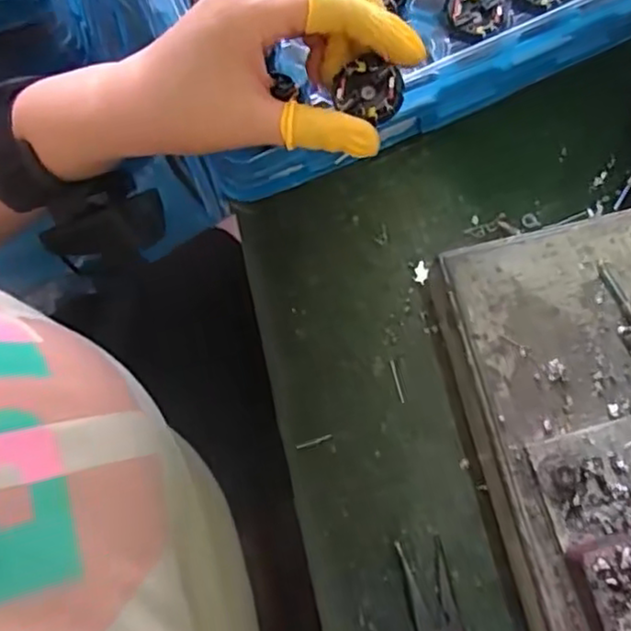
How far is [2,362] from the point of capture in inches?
10.03

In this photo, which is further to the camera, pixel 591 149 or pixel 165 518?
pixel 591 149

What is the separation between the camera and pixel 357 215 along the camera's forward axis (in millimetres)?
359

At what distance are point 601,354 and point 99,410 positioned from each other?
0.687ft

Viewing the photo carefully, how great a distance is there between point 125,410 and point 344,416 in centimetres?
10.9

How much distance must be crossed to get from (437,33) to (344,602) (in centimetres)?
27.9

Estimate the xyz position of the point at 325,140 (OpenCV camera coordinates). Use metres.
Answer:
(0.005, -0.075, 0.277)

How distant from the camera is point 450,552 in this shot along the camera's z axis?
333mm

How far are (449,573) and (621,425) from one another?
105 millimetres

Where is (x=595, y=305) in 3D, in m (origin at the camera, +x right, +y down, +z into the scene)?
(0.125, -0.006, 0.302)

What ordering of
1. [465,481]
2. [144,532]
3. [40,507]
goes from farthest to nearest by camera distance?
[465,481]
[144,532]
[40,507]

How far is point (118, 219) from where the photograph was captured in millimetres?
338

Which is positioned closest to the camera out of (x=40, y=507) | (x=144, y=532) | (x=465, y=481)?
(x=40, y=507)

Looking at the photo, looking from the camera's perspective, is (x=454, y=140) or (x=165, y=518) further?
(x=454, y=140)

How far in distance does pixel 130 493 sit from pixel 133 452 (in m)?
0.01

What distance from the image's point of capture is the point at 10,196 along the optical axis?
1.062 feet

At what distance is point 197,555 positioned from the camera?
0.32 m

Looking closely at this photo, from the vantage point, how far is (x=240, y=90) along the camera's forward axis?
0.27 m

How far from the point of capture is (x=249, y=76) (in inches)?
10.45

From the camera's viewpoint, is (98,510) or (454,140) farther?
(454,140)

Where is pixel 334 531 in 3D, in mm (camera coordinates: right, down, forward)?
(10, 96, 337)

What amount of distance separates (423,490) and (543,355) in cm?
8.9

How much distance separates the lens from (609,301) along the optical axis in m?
0.30
